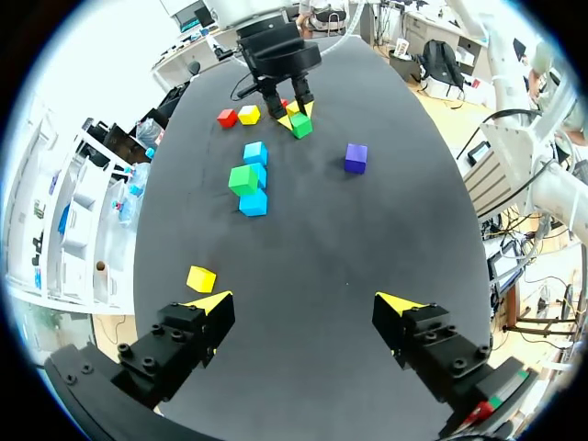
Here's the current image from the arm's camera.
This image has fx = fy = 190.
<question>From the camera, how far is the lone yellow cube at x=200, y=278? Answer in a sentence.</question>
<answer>Measured from the camera, the lone yellow cube at x=200, y=278 is 24.0 cm away.</answer>
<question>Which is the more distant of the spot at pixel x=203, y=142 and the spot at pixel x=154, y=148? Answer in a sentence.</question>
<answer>Of the spot at pixel x=203, y=142 and the spot at pixel x=154, y=148, the one with the larger depth is the spot at pixel x=154, y=148.</answer>
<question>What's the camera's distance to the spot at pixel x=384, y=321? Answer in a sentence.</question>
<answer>Measured from the camera, the spot at pixel x=384, y=321 is 8.9 cm away.</answer>
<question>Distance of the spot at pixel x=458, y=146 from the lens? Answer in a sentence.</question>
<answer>The spot at pixel x=458, y=146 appears at a camera distance of 102.7 cm.</answer>
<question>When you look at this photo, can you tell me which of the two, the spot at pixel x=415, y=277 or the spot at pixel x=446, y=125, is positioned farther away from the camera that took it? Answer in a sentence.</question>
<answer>Measured from the camera, the farther of the spot at pixel x=415, y=277 and the spot at pixel x=446, y=125 is the spot at pixel x=446, y=125.</answer>
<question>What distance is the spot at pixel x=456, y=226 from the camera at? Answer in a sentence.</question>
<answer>The estimated depth of the spot at pixel x=456, y=226 from the camera is 22.4 cm.</answer>
